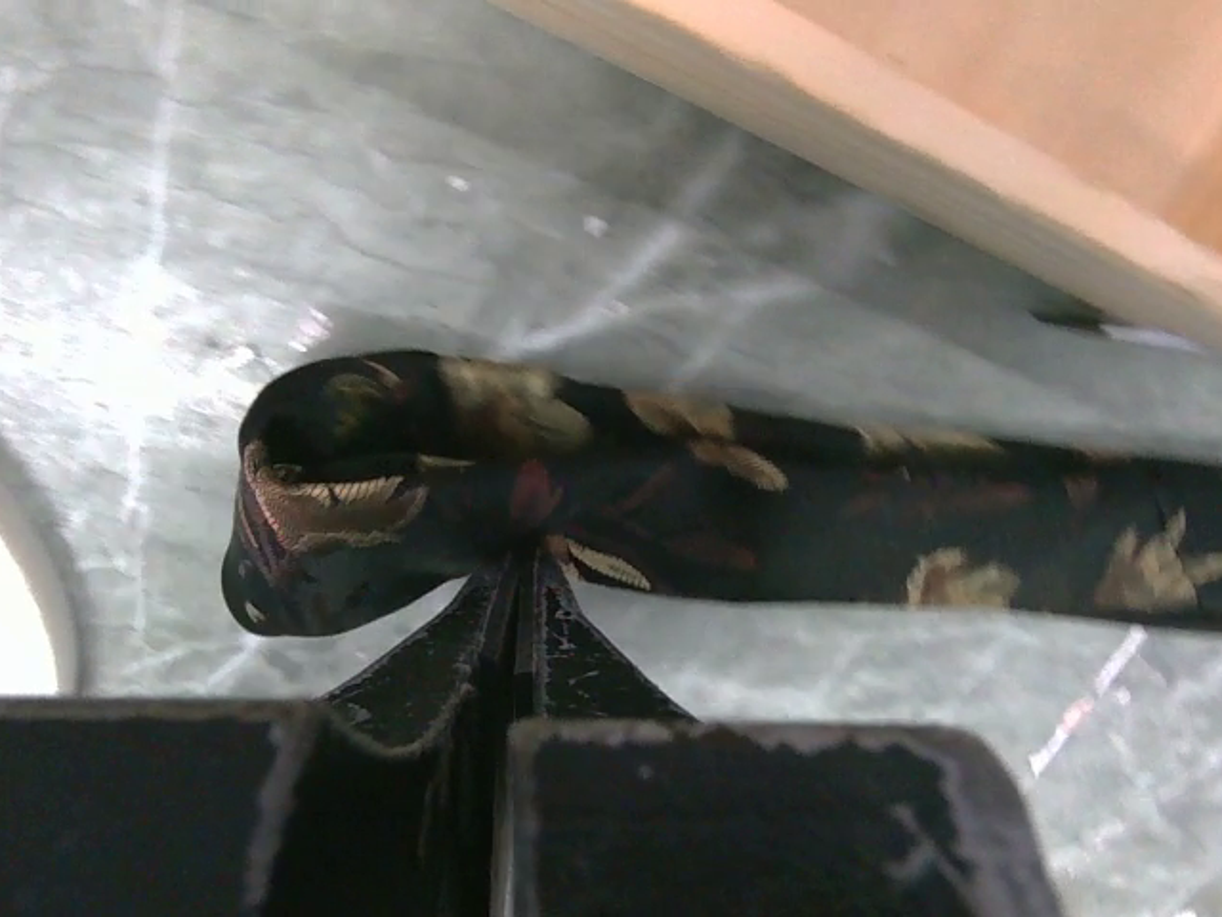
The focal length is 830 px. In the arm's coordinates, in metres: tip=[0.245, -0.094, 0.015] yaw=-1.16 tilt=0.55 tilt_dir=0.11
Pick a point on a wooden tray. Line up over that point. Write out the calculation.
Wooden tray: pixel (1123, 138)
Going straight down, the gripper lands at: (518, 541)
Offset right in the picture ≈ 0.101 m
Offset up in the picture ≈ 0.072 m
Picture right, in the arm's axes = (cos(yaw), sin(yaw)) = (cos(-1.16), sin(-1.16)) = (0.399, -0.917)
Picture up, in the arm's axes = (-sin(yaw), cos(yaw)) = (0.917, 0.399)
Move = offset right · picture right + offset up · picture up = 0.101 · (0.399, -0.917) + 0.072 · (0.917, 0.399) = (0.106, -0.064) m
Goal = tip + move = (0.245, -0.094) + (0.106, -0.064) = (0.351, -0.158) m
Distance to move = √(0.106² + (-0.064)²) = 0.124 m
Lined up before the move (within 0.02 m)? 0.124 ≥ 0.02, so no
